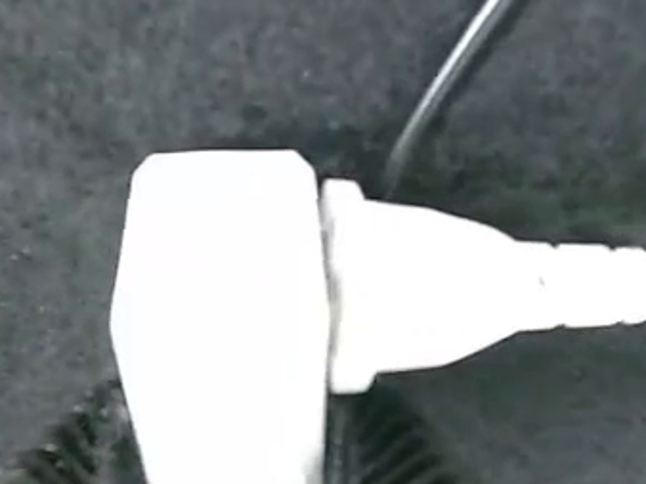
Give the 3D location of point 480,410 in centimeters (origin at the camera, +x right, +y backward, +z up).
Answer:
(2.4, -13.5, -2.6)

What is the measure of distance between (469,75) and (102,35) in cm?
4.3

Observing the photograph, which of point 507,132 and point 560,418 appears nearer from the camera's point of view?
point 507,132

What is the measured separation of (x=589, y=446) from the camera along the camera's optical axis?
13.9 centimetres

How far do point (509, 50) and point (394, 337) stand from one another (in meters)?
0.036

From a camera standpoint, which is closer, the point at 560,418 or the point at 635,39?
the point at 635,39

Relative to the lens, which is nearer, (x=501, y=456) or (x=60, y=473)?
(x=60, y=473)

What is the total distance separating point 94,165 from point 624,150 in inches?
2.61

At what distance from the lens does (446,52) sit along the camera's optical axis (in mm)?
103

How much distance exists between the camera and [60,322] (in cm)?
12.5

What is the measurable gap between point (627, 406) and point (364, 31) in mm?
73

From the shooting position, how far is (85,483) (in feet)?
0.331

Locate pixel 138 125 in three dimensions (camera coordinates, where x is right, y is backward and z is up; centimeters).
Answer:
(-2.3, -10.7, 1.5)

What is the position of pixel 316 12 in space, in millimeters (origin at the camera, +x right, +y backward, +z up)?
(-1, -100, 26)

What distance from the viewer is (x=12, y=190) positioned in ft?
0.368

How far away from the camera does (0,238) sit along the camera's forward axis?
11.6cm

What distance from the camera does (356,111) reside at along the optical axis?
107 millimetres

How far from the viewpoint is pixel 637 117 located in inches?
4.24

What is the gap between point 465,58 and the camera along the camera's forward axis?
4.07 inches

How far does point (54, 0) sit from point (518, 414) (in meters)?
0.089
